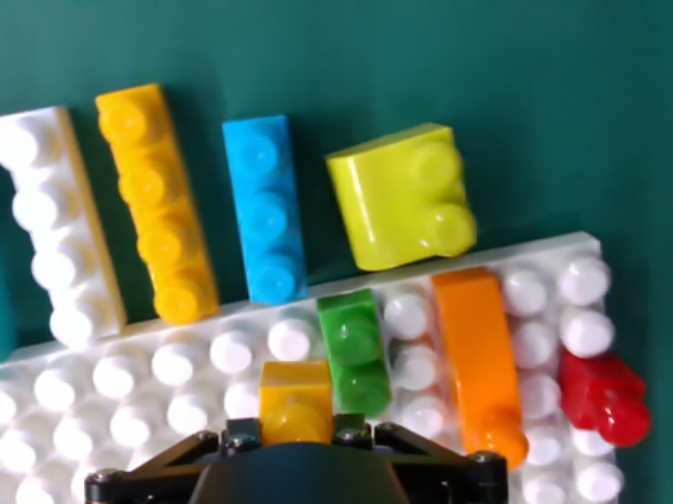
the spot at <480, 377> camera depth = 339 millimeters
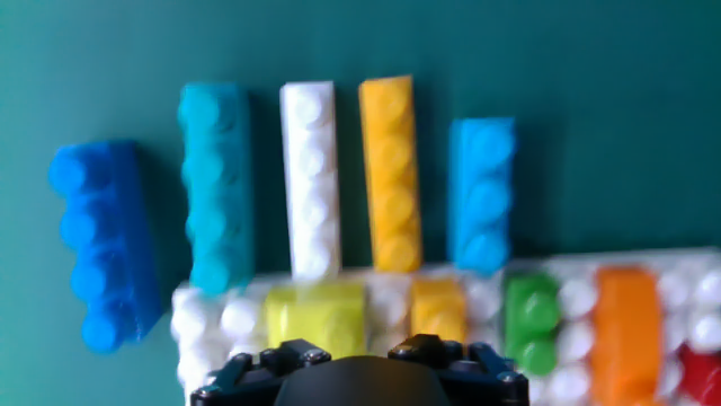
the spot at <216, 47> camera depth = 340 millimeters
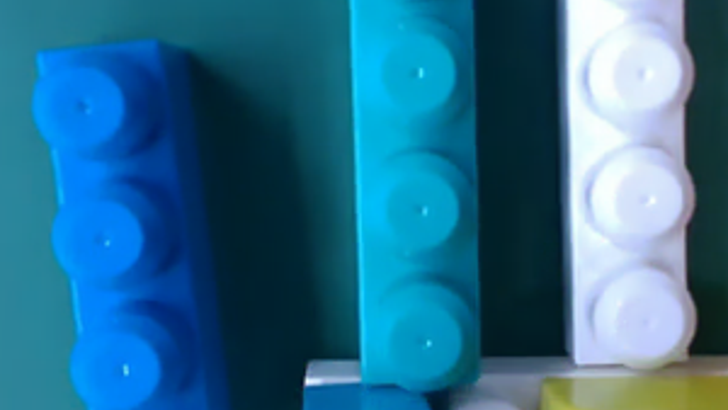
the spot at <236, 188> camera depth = 320 millimeters
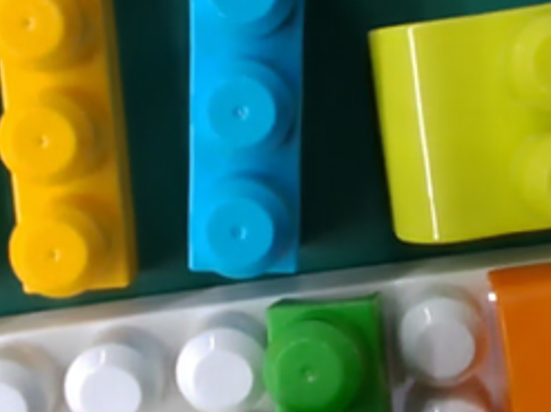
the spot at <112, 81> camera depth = 307 millimeters
